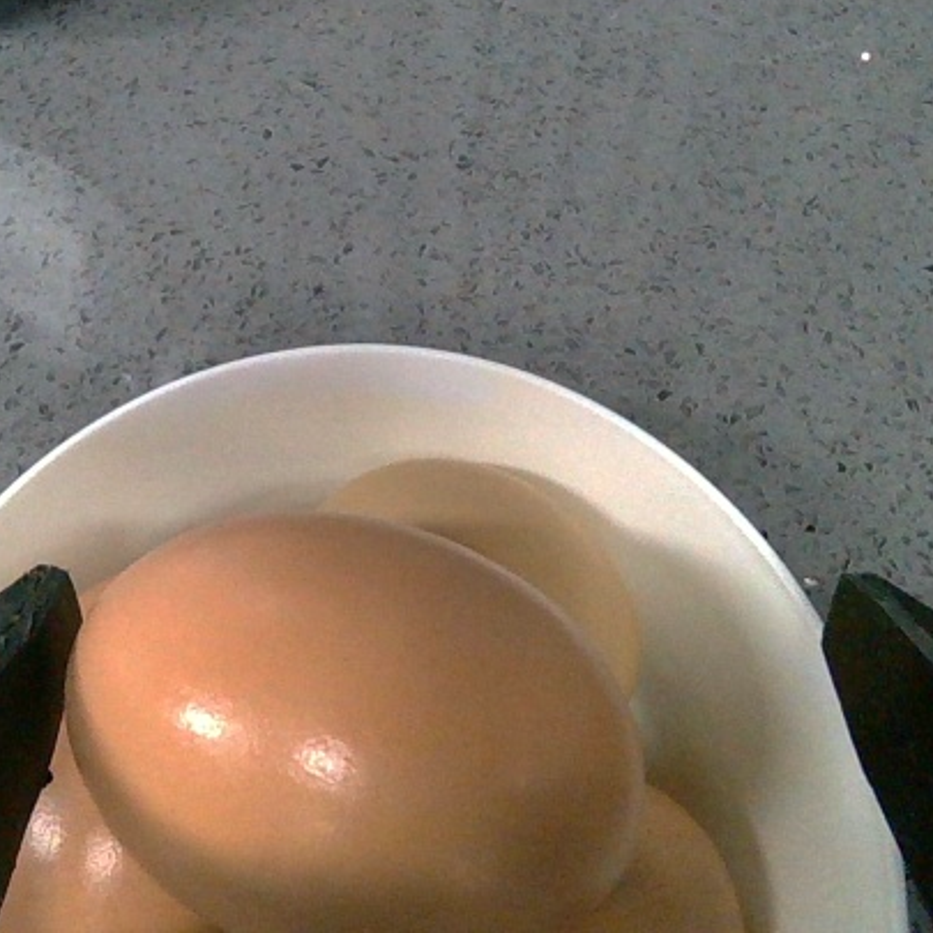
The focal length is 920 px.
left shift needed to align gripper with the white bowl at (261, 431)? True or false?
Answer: true
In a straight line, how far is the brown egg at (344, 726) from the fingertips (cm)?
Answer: 2.4 centimeters
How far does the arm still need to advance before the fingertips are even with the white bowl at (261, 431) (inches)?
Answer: 1.6 inches
